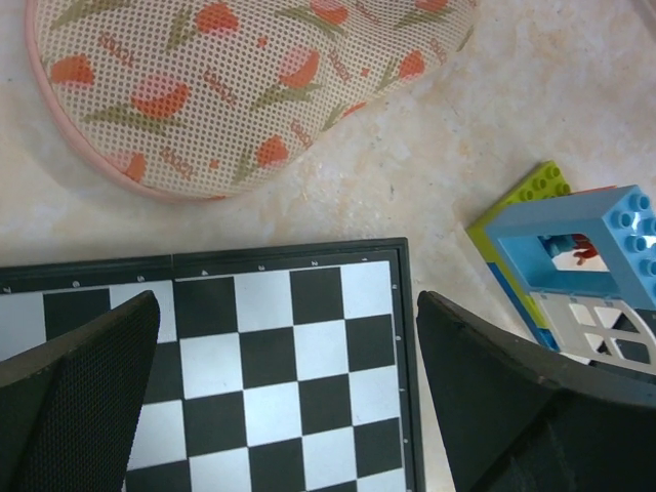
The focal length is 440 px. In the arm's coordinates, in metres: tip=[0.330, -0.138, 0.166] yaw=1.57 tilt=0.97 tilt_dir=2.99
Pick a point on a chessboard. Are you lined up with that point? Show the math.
Chessboard: pixel (282, 405)
Spot straight below the gripper: (241, 293)
Error right in the image: about 0.027 m
Error up in the image: about -0.070 m
Image right, in the arm's axes = (cos(yaw), sin(yaw)) = (cos(1.57), sin(1.57)) = (0.001, 1.000)
Image up, in the arm's axes = (-sin(yaw), cos(yaw)) = (-1.000, 0.001)
Move = error right * image right + error up * image up = 0.027 * (0.001, 1.000) + (-0.070) * (-1.000, 0.001) = (0.070, 0.027) m
Target = tip + move = (0.330, -0.138) + (0.070, 0.027) = (0.400, -0.111) m
Distance to move = sqrt(0.070^2 + 0.027^2) = 0.075 m
Lined up (within 0.02 m)? 0.075 >= 0.02, so no
